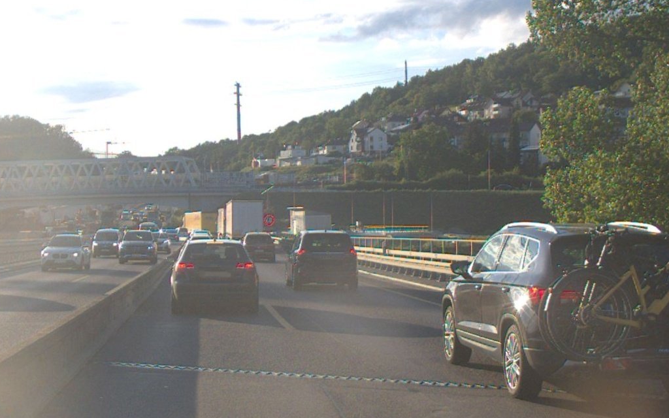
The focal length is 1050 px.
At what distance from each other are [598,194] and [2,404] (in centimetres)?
3790

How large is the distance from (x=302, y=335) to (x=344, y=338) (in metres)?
0.76

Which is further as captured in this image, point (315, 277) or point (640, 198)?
point (640, 198)

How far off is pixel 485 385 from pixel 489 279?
1101 mm

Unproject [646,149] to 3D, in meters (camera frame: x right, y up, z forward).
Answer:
(12.92, 2.33, 45.26)

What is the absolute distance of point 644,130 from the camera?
44.0m

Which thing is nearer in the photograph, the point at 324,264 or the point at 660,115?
the point at 324,264

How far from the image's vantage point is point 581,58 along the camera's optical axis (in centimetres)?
4201

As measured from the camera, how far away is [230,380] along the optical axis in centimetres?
1122

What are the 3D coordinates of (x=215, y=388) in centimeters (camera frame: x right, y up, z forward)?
(-118, -171, 1038)

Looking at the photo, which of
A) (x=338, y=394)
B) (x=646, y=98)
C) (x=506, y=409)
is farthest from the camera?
(x=646, y=98)

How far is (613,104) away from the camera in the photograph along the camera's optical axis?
44.7 meters

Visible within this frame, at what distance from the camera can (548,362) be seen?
30.2ft

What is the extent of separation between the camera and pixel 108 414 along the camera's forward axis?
8.99m

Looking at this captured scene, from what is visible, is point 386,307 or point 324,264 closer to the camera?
point 386,307

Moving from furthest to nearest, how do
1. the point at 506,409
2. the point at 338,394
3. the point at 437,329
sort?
the point at 437,329
the point at 338,394
the point at 506,409

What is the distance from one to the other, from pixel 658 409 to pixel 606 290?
3.92 feet

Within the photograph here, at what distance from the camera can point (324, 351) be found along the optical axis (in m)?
13.9

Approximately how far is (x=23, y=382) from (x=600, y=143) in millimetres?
40134

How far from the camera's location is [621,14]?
43998 mm

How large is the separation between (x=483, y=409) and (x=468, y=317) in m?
2.81

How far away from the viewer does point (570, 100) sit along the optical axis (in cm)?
4783

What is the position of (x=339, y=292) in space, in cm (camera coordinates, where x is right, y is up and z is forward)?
(12, -208, 2743)
